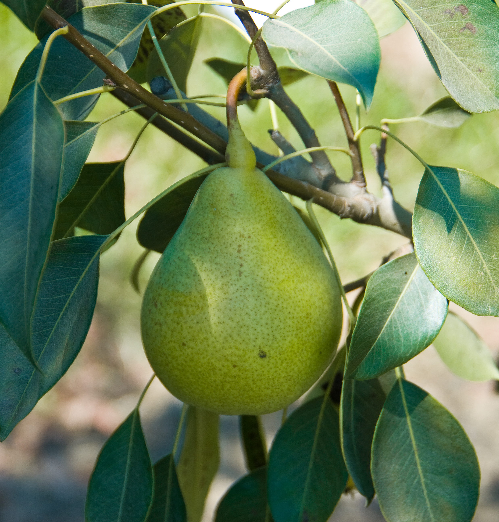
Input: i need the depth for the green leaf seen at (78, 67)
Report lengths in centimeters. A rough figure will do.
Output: 27 cm
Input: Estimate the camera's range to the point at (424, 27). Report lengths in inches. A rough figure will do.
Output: 9 in
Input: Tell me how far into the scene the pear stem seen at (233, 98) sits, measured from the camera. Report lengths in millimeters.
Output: 263 mm
